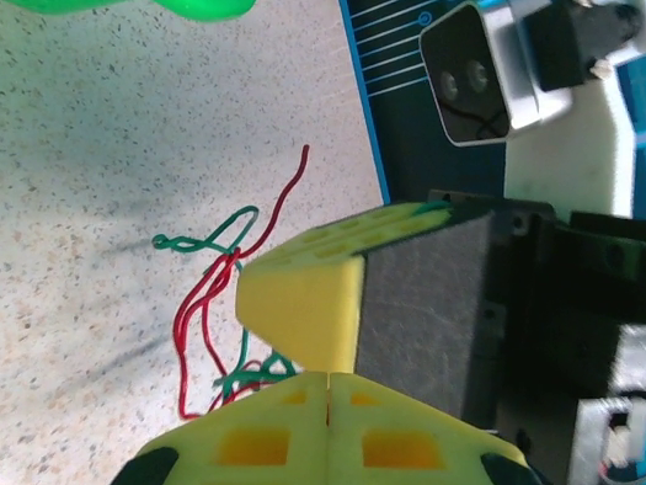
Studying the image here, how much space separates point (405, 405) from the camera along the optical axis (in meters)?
0.077

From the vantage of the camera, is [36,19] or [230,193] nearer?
[36,19]

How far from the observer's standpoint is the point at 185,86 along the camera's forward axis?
1.011 feet

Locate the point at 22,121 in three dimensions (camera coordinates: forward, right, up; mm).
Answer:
(208, -133, 54)

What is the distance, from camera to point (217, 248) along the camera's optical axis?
0.308 meters

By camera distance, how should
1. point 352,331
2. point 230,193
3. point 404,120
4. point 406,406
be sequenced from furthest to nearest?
point 404,120 → point 230,193 → point 352,331 → point 406,406

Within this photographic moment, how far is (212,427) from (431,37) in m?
0.138

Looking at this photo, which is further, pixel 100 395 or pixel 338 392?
pixel 100 395

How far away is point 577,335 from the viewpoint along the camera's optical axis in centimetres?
11.6

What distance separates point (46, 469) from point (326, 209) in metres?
0.318

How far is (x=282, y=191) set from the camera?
39.5 cm

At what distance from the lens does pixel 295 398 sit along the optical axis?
8.2 centimetres

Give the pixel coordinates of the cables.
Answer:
[202, 298]

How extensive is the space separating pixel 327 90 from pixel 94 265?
352 mm

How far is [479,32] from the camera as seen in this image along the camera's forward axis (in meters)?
0.133

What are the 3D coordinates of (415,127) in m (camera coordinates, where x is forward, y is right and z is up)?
(0.633, 0.123, 0.153)

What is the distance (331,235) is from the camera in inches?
5.77

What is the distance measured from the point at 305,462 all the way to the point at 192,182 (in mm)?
259
